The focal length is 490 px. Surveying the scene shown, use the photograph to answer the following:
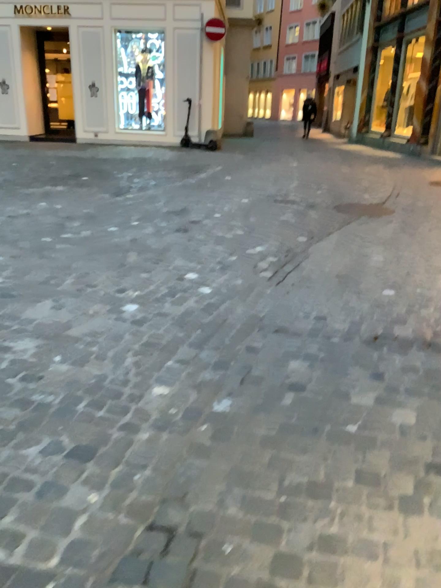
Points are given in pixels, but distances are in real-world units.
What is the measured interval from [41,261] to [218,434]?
253 centimetres

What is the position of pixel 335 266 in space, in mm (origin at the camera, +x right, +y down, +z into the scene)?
(922, -168, 3887)

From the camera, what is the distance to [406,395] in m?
2.14

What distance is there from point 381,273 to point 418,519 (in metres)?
2.42

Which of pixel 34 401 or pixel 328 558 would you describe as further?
pixel 34 401

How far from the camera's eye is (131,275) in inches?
141

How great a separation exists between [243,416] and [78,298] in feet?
5.18

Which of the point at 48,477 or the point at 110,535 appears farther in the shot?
the point at 48,477

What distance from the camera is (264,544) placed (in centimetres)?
143

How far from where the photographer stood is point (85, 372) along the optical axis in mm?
2322

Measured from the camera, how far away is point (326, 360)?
2457 mm

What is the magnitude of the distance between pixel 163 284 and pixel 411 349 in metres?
1.70

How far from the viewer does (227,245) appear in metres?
4.41

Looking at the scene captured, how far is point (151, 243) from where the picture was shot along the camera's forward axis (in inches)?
173

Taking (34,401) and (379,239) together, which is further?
(379,239)

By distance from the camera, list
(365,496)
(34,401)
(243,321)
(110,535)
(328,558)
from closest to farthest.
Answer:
(328,558), (110,535), (365,496), (34,401), (243,321)

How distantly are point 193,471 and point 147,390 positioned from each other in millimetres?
563

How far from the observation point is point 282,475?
169 centimetres

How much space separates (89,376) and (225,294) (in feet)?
4.22

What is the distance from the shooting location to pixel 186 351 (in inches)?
101

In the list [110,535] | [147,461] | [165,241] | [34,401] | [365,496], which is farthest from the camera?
[165,241]

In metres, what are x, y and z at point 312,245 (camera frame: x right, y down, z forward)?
(0.85, -0.38, 4.46)

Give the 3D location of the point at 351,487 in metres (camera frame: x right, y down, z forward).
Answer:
(0.44, 0.67, 1.63)
